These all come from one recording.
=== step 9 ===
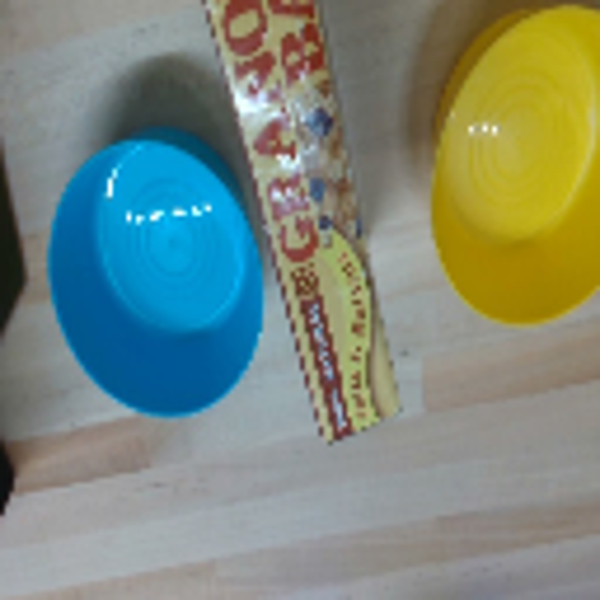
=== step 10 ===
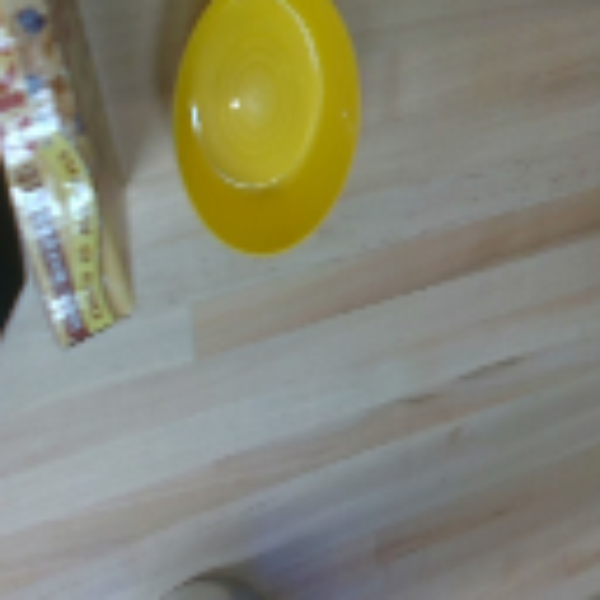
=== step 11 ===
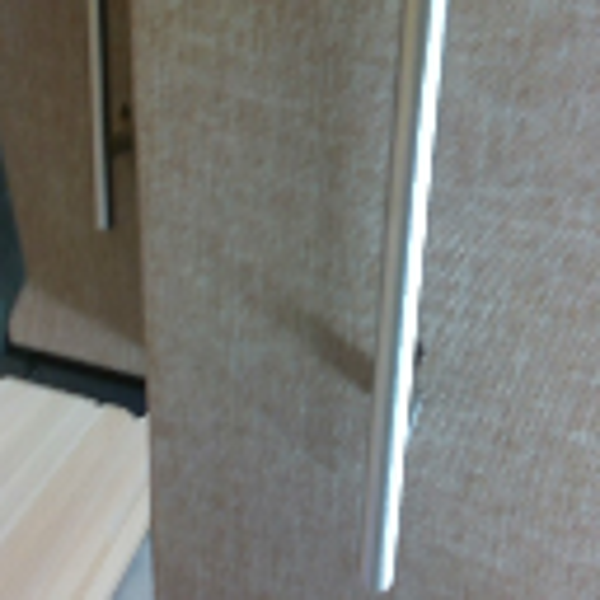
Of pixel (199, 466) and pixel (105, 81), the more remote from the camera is pixel (105, 81).
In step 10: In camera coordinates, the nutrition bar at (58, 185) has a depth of ten inches.
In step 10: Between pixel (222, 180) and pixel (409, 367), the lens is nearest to pixel (222, 180).
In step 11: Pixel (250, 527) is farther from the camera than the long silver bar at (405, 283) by three inches.
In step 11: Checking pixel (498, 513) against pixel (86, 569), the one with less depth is pixel (498, 513).
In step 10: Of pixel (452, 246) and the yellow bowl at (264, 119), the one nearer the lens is the yellow bowl at (264, 119).
